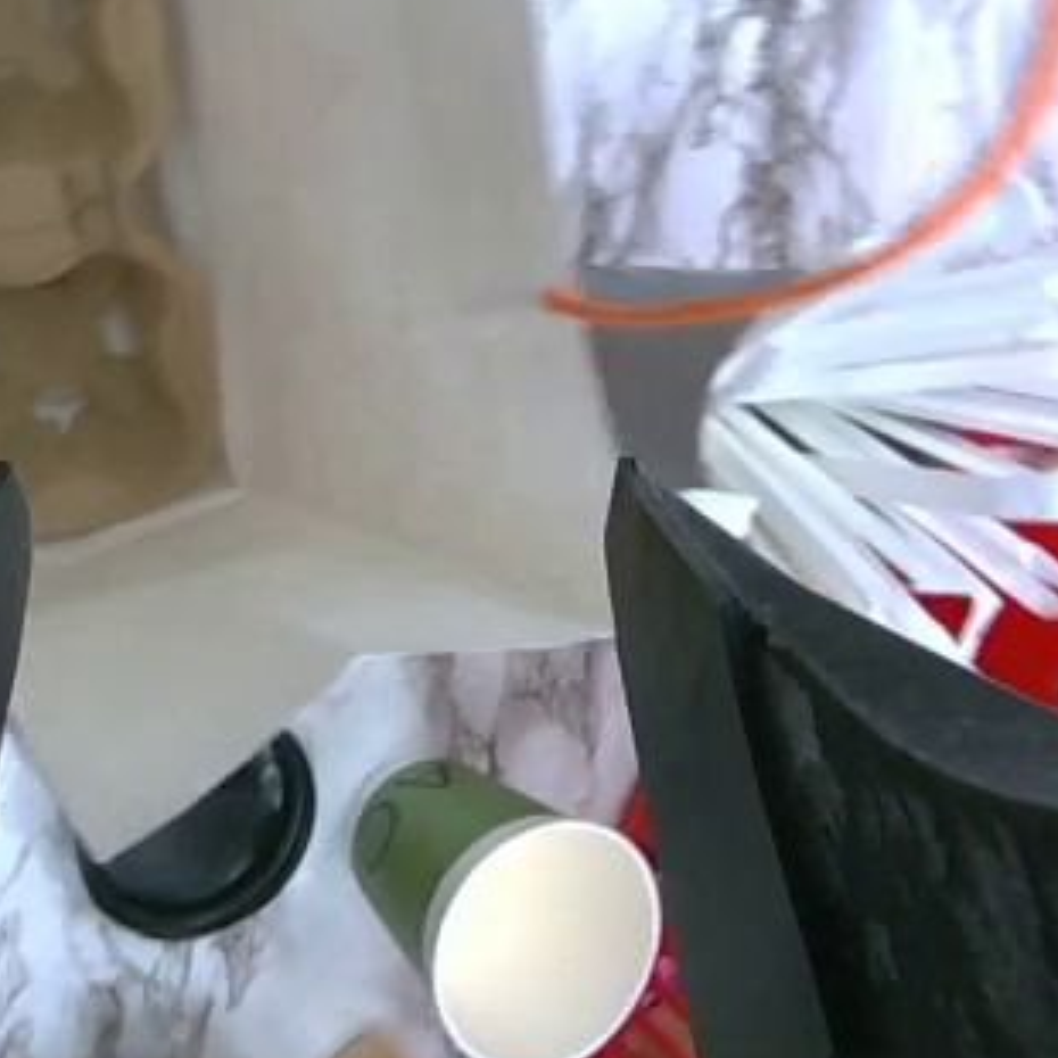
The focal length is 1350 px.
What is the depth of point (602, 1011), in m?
0.463
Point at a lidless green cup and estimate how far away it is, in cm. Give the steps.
Location: (523, 912)
Opposite edges: (436, 762), (605, 1043)
Apparent size = √((605 − 436)² + (1043 − 762)²) = 328 px
Real size ≈ 11.3 cm
Distance from the camera = focal length × real size / apparent size = 1350 × 11.3 / 328 = 46.5 cm
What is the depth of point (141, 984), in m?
0.507
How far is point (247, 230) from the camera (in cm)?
39.4
